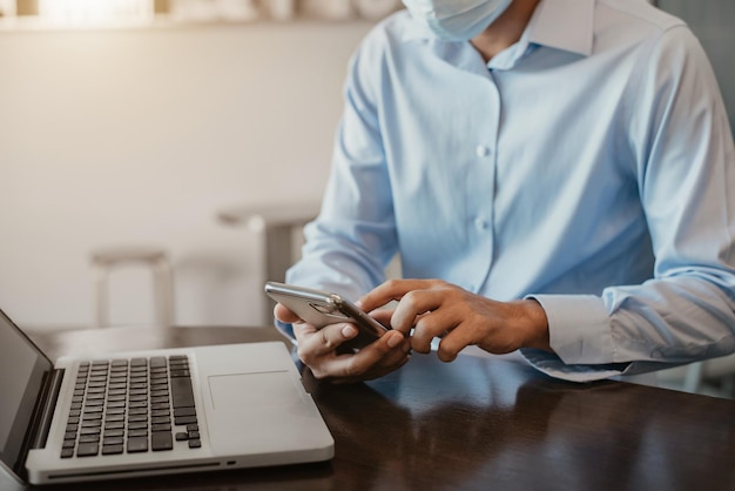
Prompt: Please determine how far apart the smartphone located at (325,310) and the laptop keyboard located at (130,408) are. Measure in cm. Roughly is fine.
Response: ~23 cm

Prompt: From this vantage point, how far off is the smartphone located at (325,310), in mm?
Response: ~1633 mm

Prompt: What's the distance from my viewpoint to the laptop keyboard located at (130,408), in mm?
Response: ~1566 mm

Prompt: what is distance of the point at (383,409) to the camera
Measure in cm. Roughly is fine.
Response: ~163 cm

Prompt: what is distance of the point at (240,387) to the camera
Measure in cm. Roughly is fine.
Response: ~165 cm

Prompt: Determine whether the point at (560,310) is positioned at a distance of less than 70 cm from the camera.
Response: No

